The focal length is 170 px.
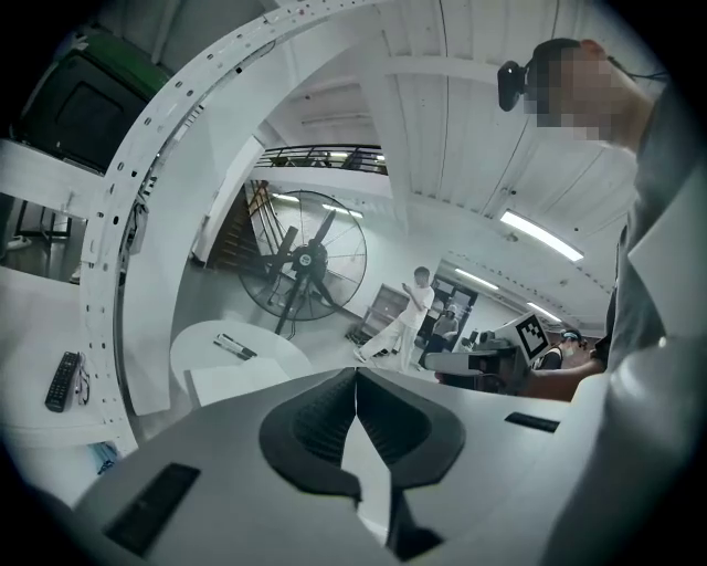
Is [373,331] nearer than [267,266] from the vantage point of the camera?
No

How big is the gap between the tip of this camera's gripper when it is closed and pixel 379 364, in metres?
2.937

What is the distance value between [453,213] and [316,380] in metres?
3.114

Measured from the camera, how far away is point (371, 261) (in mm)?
3794

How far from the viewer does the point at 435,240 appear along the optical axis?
11.571 feet

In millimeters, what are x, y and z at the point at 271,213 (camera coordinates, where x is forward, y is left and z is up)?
(827, 448, 395)

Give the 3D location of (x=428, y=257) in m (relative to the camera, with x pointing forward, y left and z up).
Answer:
(3.536, -1.696, 0.641)

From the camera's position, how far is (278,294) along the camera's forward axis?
99.2cm

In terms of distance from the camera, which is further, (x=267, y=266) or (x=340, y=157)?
(x=340, y=157)

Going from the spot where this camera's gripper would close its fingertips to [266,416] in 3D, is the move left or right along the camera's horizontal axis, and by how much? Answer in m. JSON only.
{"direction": "left", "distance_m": 0.038}

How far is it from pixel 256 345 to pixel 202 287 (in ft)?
6.737

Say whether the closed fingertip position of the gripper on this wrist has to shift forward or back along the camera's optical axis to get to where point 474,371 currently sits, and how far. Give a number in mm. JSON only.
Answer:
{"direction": "forward", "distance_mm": 65}

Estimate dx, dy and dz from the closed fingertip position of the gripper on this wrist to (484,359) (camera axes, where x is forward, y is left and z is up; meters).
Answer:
(0.067, -0.167, -0.045)

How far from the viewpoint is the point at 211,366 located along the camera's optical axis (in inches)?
14.14

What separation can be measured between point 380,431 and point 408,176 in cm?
282.9

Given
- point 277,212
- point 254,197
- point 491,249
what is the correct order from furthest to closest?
point 254,197 > point 491,249 > point 277,212

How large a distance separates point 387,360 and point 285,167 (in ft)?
17.068

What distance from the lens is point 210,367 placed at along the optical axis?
13.86 inches

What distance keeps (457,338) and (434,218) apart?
365.2 cm

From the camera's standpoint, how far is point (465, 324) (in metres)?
4.363

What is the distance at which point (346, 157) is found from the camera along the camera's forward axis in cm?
340.8

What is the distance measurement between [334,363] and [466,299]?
4.160 m

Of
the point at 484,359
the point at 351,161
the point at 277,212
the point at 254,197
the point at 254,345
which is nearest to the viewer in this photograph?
the point at 484,359

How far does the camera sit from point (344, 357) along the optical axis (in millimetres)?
2485

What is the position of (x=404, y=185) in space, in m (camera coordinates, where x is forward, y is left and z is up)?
(2.293, -0.808, 1.553)

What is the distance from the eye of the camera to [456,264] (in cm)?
397.0

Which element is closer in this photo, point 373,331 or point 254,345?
point 254,345
